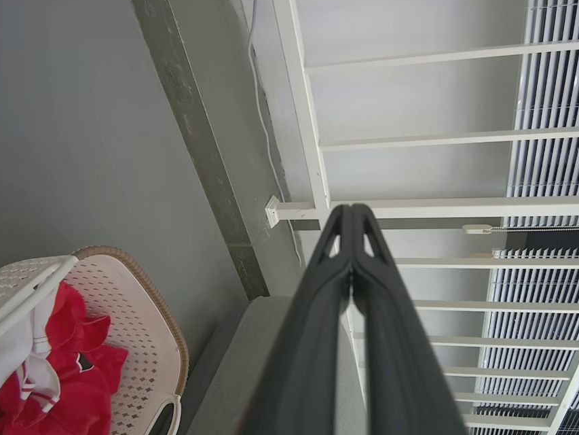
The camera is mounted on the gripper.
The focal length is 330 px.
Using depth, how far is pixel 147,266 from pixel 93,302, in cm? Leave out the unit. 16.1
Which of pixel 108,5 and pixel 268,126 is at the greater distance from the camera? pixel 268,126
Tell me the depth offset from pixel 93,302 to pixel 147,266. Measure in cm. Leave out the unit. 15.8
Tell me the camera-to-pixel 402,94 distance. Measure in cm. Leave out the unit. 92.8
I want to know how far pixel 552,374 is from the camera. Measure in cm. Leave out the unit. 108.1
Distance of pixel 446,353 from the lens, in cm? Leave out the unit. 124.7
